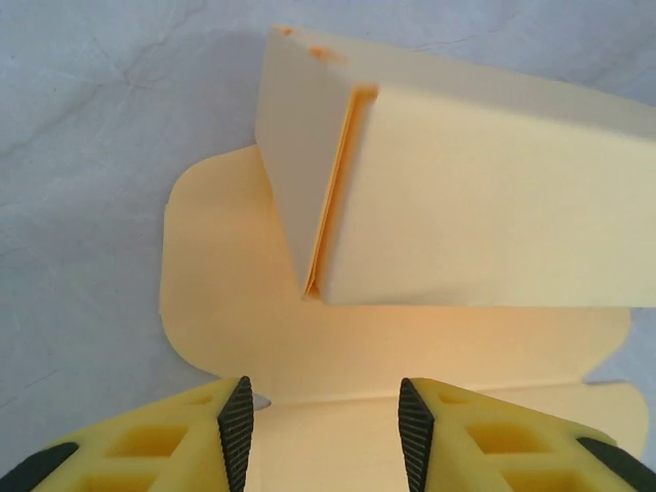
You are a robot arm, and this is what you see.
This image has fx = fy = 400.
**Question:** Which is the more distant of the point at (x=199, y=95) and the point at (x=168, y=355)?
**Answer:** point at (x=199, y=95)

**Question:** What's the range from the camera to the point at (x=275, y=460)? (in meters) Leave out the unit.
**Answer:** 0.135

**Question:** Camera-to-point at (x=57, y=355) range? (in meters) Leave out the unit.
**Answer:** 0.125

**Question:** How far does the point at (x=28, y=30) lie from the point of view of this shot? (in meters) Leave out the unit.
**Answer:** 0.146

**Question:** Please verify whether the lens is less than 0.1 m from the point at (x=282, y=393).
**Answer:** Nope

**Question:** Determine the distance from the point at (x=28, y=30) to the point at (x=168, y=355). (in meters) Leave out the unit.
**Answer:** 0.129

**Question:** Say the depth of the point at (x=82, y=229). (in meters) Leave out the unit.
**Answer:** 0.135

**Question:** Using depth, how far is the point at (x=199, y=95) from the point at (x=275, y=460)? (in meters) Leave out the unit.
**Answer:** 0.138

